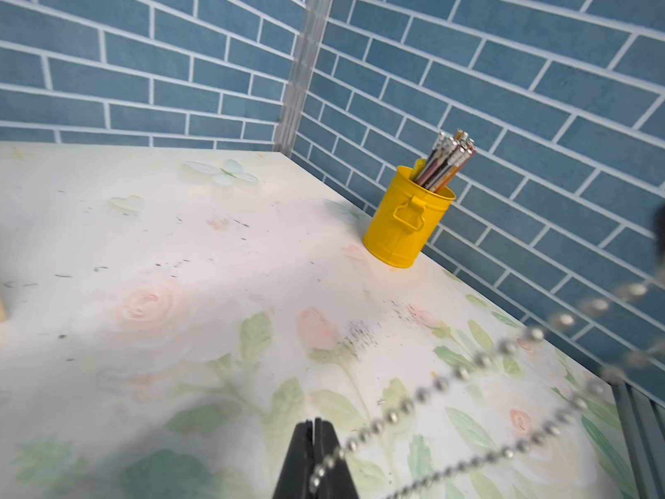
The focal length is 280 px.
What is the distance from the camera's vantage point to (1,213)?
228 millimetres

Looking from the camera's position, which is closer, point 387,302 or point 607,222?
point 387,302

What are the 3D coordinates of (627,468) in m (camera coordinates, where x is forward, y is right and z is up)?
(0.301, 0.307, -0.213)

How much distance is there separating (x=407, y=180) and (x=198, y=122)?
398mm

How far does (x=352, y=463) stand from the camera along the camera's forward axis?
0.613ft

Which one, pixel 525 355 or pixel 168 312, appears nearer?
pixel 168 312

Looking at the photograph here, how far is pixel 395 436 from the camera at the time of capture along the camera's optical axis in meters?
0.217

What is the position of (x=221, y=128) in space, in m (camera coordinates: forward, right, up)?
(0.560, -0.226, 0.226)

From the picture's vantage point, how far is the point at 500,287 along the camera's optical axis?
0.489 m

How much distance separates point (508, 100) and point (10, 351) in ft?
1.938

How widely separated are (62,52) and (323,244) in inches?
15.73

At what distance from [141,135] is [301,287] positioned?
0.384m

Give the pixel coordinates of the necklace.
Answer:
(535, 334)

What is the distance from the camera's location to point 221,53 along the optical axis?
0.489m

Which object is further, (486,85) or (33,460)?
(486,85)

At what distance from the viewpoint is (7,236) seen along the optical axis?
0.700ft

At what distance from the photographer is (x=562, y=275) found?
17.33 inches

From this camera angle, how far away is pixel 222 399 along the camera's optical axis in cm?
18.4
